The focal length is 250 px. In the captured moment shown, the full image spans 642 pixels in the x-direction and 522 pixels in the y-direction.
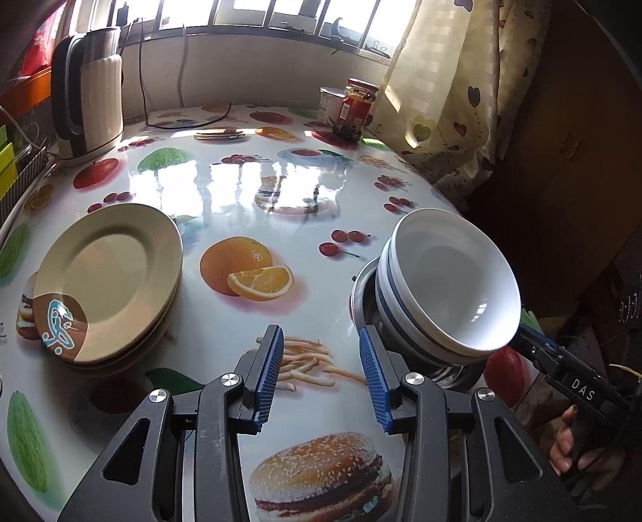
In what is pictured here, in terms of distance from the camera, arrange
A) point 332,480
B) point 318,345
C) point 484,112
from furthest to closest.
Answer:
point 484,112
point 318,345
point 332,480

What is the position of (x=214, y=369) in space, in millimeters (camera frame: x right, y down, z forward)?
(-70, 67, 146)

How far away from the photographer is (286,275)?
211mm

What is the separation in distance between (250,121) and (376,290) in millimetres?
458

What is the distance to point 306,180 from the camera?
0.316 meters

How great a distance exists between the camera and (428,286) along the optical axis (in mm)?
176

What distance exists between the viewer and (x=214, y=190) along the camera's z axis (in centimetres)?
25.8

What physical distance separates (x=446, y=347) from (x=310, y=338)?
0.100m

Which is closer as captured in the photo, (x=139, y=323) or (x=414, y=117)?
(x=139, y=323)

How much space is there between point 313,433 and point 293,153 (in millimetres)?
373

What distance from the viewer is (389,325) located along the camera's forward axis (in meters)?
0.141

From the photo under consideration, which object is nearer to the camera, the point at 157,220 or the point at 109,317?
the point at 109,317

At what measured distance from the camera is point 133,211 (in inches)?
6.59

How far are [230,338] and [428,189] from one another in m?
0.409

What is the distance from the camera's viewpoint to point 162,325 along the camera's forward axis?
13.7 cm

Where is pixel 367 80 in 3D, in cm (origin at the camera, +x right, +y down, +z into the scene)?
(14.4, -56.8, 57.2)

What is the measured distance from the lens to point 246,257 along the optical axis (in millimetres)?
211

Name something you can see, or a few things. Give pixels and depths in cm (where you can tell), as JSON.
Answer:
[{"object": "white bowls", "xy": [450, 281], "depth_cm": 17.5}, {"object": "metal dish", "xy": [454, 372]}]
